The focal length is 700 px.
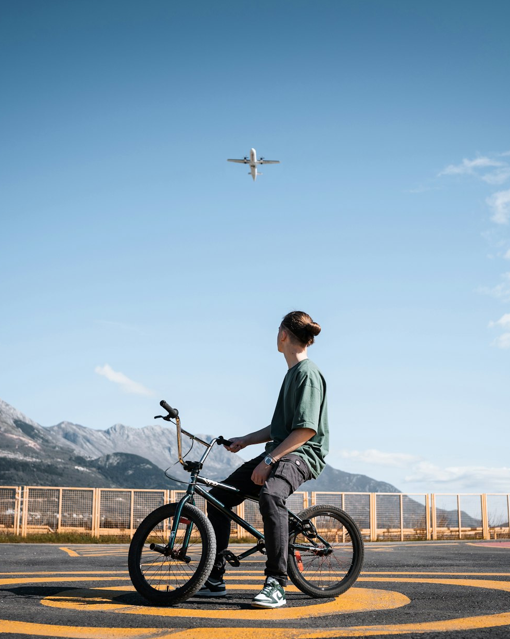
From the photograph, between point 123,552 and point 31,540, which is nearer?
point 123,552

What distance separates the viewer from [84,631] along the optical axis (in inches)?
120

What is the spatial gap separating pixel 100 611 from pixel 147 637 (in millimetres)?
828

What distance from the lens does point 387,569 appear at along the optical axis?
6784mm

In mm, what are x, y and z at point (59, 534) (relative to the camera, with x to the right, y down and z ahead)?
(-5969, 6564, 21520)

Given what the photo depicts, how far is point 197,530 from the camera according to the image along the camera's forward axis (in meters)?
3.97

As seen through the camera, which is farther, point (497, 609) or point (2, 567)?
point (2, 567)

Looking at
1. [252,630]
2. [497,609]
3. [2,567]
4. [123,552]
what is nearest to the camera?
[252,630]

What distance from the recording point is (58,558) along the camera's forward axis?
9276mm

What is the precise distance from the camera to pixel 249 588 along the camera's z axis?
4794 mm

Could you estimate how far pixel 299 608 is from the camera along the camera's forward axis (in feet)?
12.5

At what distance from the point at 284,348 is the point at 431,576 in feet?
9.09

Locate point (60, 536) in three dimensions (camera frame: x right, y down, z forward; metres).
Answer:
(-5.69, 6.33, 20.57)

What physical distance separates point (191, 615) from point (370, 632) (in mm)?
979

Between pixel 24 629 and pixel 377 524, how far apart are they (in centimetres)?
2659

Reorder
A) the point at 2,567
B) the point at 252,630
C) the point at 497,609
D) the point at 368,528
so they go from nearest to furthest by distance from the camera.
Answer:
1. the point at 252,630
2. the point at 497,609
3. the point at 2,567
4. the point at 368,528

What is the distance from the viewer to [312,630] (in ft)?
10.0

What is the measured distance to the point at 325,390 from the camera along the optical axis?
439cm

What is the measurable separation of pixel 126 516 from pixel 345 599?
24347mm

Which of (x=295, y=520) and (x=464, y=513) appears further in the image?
(x=464, y=513)

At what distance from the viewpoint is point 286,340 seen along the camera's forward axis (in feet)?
14.7

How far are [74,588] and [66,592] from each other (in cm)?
32

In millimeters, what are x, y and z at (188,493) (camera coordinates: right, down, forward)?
(-380, 993, 4025)
